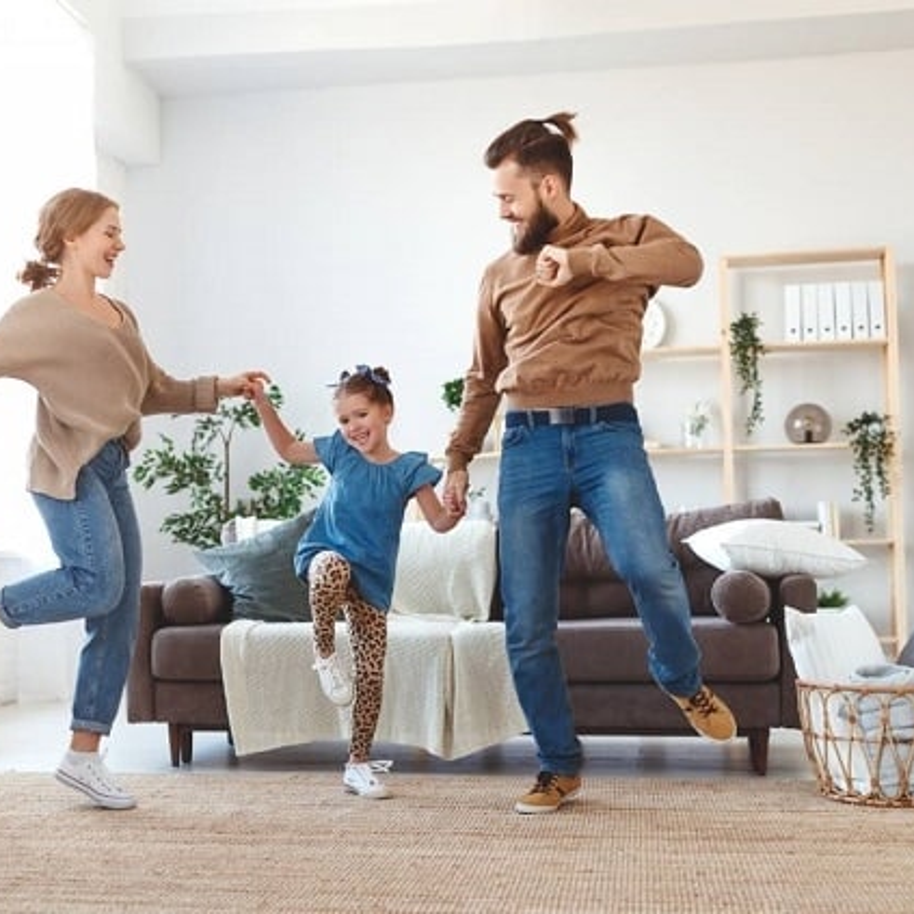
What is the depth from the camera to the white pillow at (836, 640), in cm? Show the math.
Opposite edges: (788, 645), (881, 645)
Real size across the view ≈ 22.3 cm
Apparent size = 881 − 788 = 93 px
Focal length ≈ 1600 px
Distance from the camera = focal length × real size / apparent size = 1600 × 22.3 / 93 = 383.7 cm
